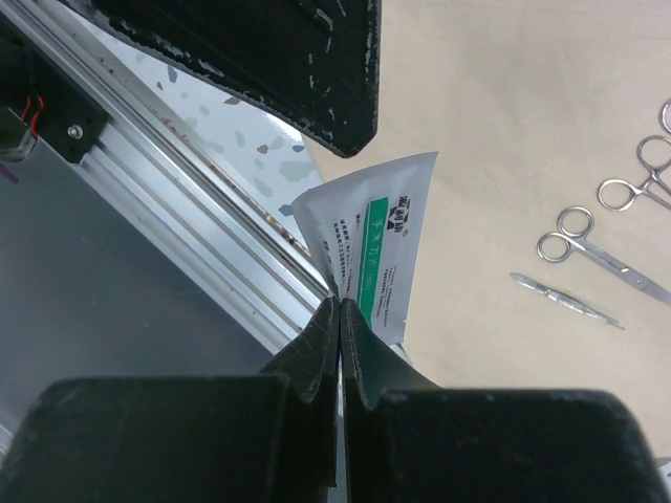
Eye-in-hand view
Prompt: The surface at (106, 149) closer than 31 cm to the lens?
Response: No

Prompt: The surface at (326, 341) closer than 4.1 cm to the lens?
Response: No

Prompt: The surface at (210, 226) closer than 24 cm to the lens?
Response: No

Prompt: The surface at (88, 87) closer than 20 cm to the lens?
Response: No

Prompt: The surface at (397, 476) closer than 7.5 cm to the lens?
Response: Yes

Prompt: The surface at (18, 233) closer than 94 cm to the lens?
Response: Yes

